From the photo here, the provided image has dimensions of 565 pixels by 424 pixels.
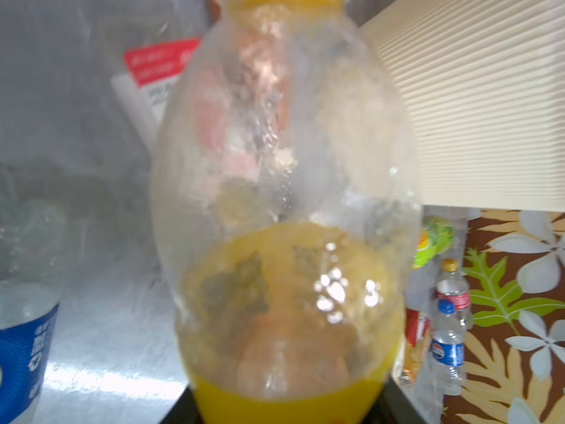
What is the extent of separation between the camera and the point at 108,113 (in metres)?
0.168

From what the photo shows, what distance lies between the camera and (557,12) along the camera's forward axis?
136 mm

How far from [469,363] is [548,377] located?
5.97 inches

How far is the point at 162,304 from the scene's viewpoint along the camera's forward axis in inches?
7.48

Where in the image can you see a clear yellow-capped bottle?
[283, 164]

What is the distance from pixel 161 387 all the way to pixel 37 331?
9.2 cm

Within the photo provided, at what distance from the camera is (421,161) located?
248mm

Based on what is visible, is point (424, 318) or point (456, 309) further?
point (456, 309)

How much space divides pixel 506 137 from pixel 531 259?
0.730 meters

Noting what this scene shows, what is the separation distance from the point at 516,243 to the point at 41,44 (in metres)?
1.019

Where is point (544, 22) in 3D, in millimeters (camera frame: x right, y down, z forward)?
(156, -106, 140)

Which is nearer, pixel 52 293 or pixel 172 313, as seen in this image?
pixel 52 293

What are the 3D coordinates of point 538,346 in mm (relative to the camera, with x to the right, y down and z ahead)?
(625, 306, 582)

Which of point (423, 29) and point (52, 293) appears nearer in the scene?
point (52, 293)

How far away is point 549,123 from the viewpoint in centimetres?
16.4

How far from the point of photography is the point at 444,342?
51.2 centimetres

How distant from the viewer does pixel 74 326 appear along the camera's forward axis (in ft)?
0.517

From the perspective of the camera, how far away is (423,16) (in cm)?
20.4
